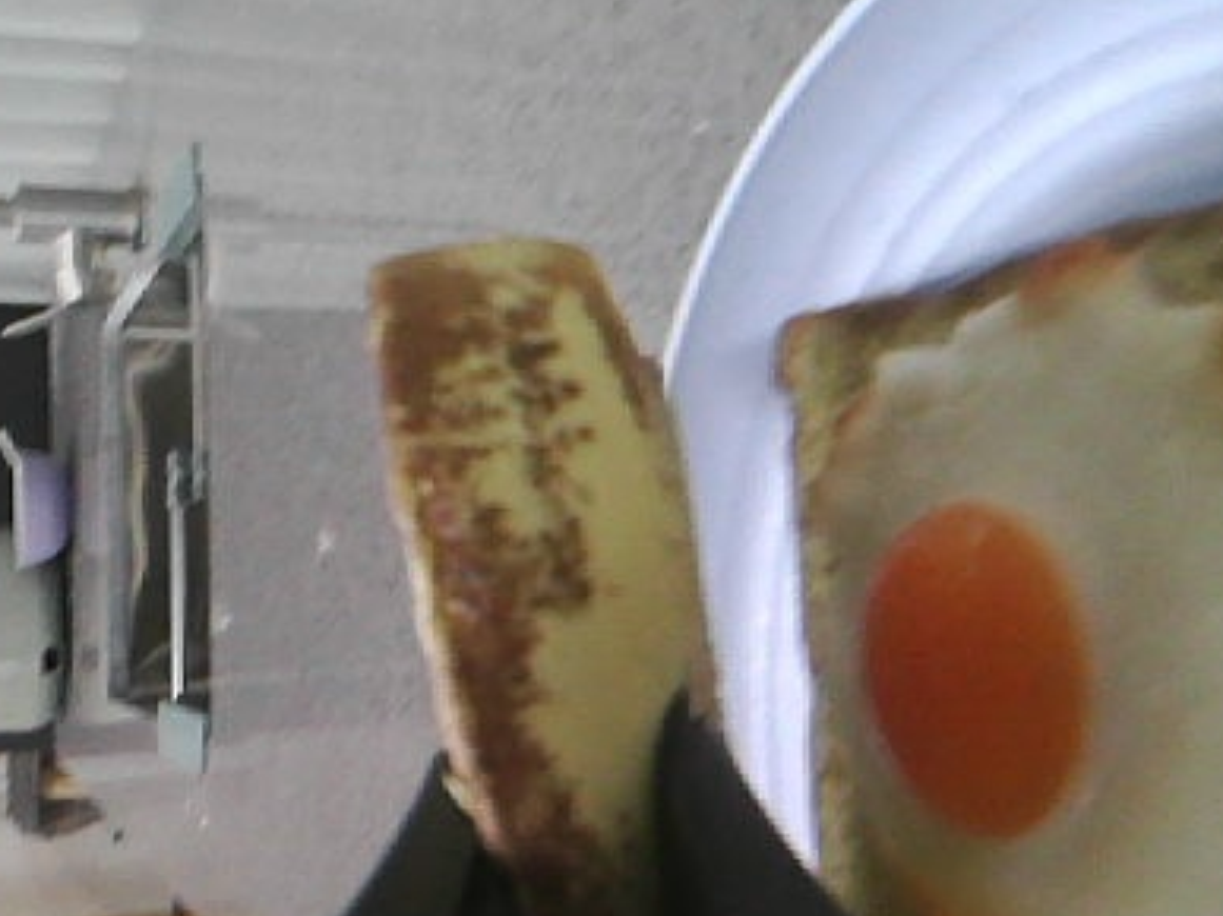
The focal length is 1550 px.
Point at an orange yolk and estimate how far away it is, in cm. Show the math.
Position in the image: (974, 626)
Edges: (932, 508), (1024, 830)
Apparent span = √((1024 − 932)² + (830 − 508)²) = 335 px
Actual span ≈ 3.9 cm
Distance = focal length × actual span / apparent span = 1550 × 3.9 / 335 = 18.0 cm
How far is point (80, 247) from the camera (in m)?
1.163
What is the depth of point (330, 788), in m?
0.611
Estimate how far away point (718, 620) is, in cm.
27.3
